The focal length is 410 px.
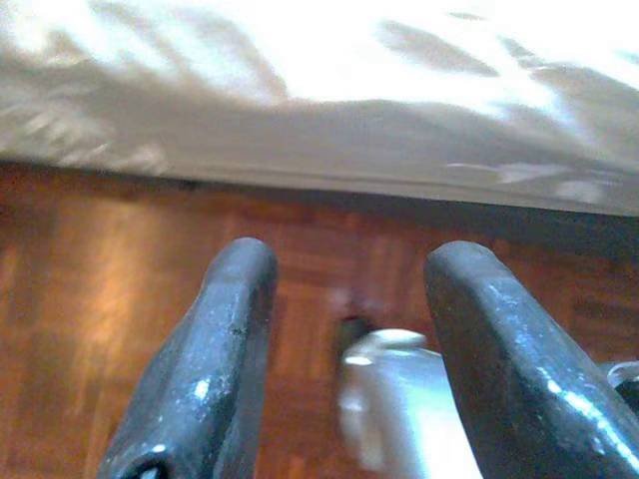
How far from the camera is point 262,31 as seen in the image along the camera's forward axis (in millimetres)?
259

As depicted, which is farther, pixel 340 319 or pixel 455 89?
pixel 340 319

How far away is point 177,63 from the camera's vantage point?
0.27m

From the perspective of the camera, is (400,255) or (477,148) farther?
(400,255)

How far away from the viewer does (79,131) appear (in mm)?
308

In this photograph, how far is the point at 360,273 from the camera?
0.68 meters

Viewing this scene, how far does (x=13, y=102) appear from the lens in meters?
0.29

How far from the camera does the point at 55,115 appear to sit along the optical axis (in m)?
0.30

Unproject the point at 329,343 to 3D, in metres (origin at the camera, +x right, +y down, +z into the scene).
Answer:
(0.010, 0.169, 0.668)

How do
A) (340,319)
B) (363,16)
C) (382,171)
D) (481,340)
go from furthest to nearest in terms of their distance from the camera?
1. (340,319)
2. (382,171)
3. (363,16)
4. (481,340)

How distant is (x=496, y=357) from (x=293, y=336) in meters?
0.63

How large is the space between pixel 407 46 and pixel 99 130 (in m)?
0.23

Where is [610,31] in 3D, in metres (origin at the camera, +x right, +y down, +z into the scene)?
(0.177, -0.131, 0.244)

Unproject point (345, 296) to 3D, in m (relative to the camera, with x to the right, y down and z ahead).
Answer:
(0.037, 0.092, 0.673)

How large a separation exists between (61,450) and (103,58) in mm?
708

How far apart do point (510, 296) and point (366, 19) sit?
24.0cm

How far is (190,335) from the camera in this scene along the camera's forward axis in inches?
2.44

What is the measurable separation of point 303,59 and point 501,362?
244mm

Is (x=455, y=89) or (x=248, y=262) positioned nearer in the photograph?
(x=248, y=262)

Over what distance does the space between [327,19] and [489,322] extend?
24.6 cm

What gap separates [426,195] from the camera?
0.34 metres

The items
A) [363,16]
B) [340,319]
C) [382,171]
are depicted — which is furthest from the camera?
[340,319]

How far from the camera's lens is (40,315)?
68.2 cm
